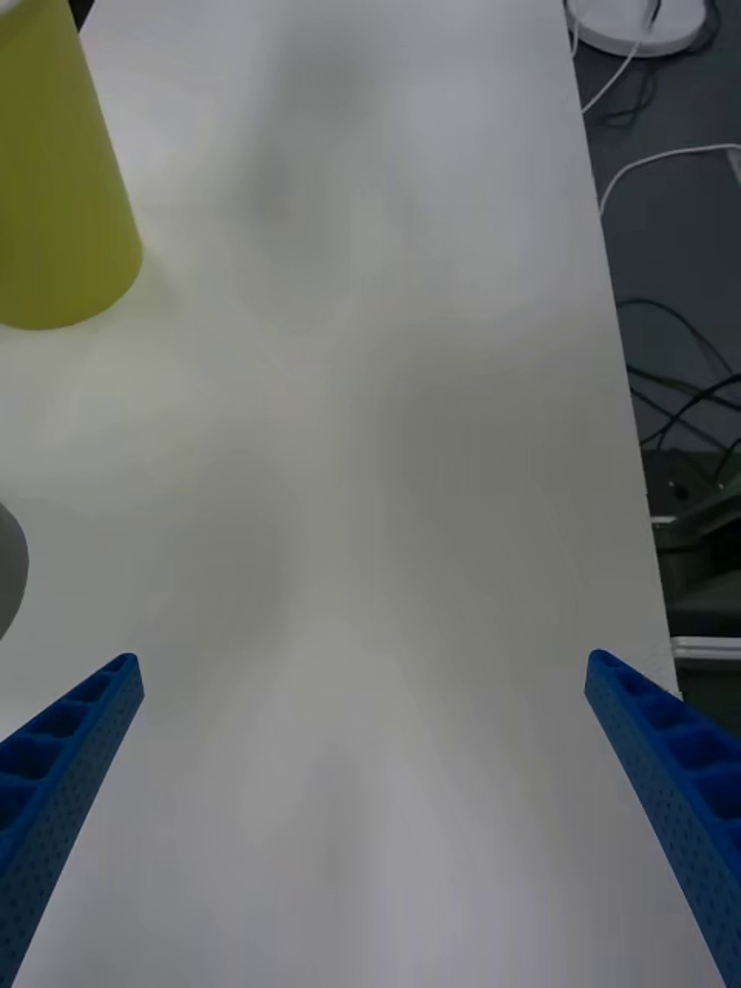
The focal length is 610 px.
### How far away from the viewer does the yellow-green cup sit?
47.2 centimetres

